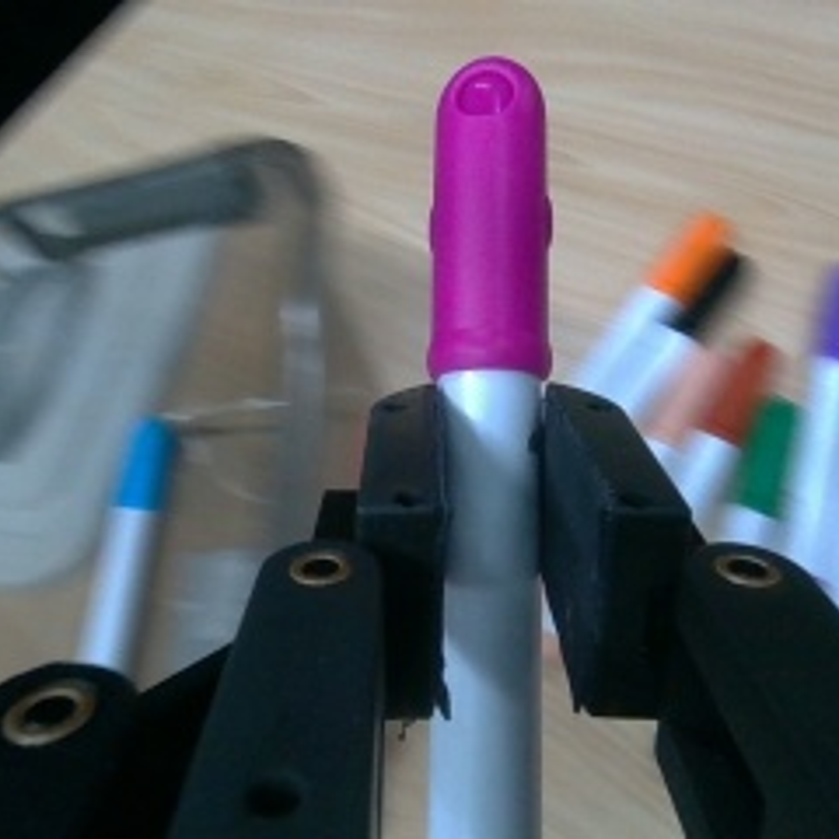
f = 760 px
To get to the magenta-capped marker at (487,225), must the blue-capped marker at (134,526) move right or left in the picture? right
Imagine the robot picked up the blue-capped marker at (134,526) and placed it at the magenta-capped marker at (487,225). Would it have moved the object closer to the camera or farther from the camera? closer
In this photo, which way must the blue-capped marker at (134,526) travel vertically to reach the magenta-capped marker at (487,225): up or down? up
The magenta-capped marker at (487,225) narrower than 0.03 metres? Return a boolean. true
